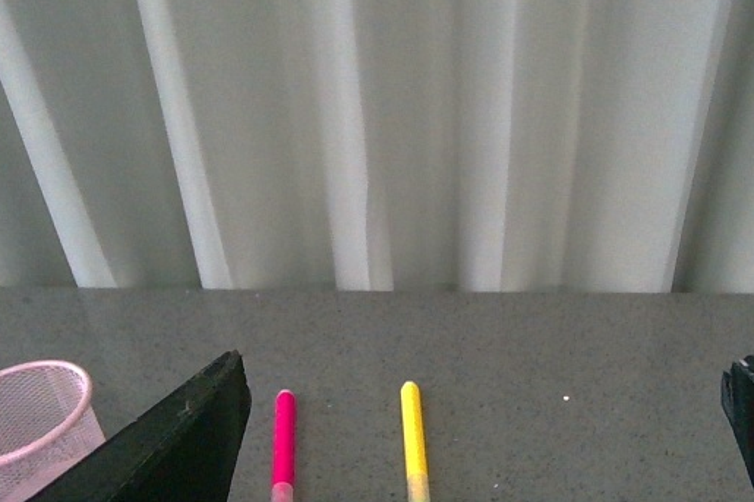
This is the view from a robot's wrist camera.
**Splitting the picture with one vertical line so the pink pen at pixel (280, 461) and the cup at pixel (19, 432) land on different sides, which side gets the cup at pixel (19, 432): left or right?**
Left

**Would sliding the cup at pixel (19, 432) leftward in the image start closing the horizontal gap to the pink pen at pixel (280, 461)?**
No

